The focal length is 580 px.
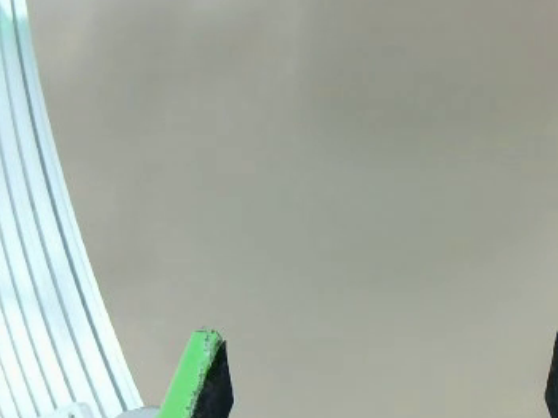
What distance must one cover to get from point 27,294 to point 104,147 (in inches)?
10.71

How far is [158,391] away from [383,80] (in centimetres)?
28.4

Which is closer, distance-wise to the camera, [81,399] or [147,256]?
[147,256]

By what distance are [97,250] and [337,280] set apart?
194 millimetres

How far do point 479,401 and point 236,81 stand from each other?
29.3cm

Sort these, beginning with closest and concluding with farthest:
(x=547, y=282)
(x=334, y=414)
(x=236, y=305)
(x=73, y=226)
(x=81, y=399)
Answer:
1. (x=547, y=282)
2. (x=334, y=414)
3. (x=236, y=305)
4. (x=81, y=399)
5. (x=73, y=226)

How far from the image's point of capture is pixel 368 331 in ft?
1.242

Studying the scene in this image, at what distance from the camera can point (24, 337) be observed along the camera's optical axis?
24.61 inches

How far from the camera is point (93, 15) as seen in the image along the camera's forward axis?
49.8 centimetres

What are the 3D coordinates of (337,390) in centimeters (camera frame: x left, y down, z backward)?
(-3.7, 12.3, -37.7)

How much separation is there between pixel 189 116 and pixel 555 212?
0.281 metres

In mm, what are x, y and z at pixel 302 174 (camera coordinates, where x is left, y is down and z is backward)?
(-17, -25, -412)

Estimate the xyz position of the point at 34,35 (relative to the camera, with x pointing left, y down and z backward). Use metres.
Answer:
(0.244, -0.165, -0.515)

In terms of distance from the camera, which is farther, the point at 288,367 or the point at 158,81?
the point at 158,81

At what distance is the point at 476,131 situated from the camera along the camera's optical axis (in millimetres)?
383

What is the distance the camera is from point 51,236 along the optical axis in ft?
2.088

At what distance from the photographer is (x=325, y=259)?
396 millimetres

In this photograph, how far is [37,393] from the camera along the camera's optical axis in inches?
23.94

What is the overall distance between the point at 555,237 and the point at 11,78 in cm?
67.5

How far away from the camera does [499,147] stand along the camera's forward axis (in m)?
0.377

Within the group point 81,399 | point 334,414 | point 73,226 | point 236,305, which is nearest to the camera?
point 334,414

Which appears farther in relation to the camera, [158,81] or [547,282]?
[158,81]

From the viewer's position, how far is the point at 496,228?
0.367 m
